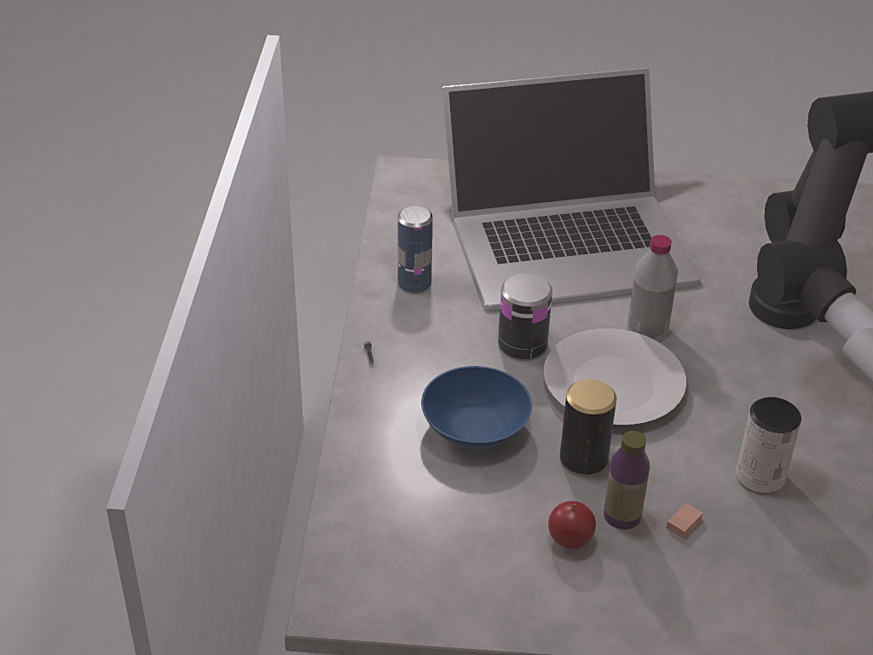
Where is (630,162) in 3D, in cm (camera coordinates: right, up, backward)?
(32.5, 27.7, -233.2)

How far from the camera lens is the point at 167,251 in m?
3.391

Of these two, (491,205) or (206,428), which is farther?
(491,205)

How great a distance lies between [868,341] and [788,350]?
0.370m

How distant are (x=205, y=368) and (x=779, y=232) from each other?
33.36 inches

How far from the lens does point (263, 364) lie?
236.6 cm

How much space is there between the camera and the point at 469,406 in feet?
6.449

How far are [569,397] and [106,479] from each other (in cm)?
132.3

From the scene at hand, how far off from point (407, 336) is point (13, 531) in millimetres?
1068

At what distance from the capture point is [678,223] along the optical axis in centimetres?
231.4

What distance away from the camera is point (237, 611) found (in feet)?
7.435

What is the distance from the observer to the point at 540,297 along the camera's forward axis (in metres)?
1.987

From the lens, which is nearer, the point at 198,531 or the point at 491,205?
the point at 198,531

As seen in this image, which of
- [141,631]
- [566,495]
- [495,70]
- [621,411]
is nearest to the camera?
[141,631]

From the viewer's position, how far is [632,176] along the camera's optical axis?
233.8 cm

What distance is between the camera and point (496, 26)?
4282 mm

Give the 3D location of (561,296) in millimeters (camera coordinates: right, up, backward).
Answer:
(193, 48, -2145)
